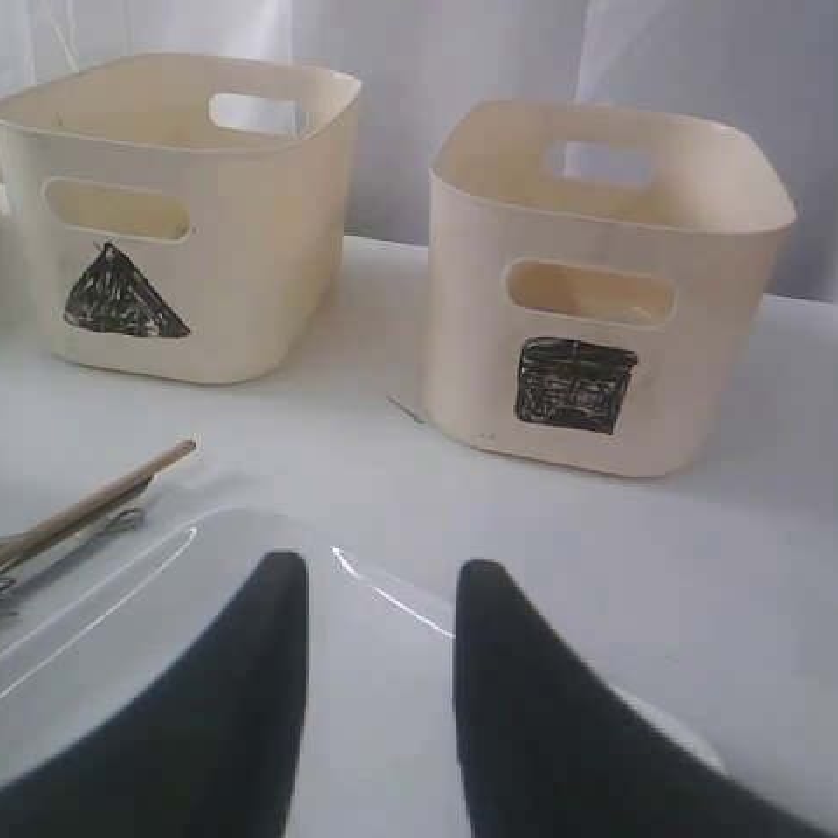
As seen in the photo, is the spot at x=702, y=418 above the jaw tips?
yes
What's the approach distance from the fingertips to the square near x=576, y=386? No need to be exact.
0.27 metres
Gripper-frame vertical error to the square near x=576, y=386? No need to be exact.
down: 0.07 metres
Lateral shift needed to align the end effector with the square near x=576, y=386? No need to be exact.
right: 0.09 metres
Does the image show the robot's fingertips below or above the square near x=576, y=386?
below
